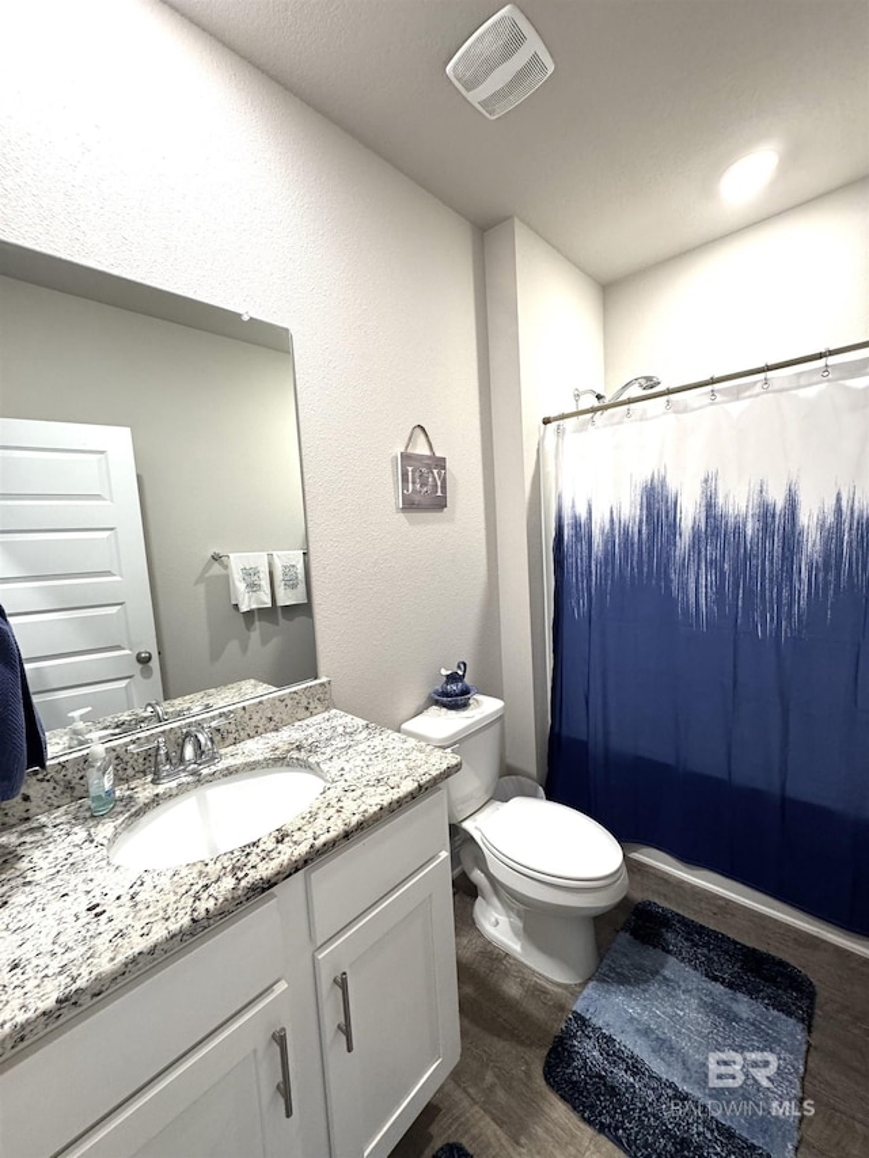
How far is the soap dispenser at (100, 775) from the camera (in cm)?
92.0
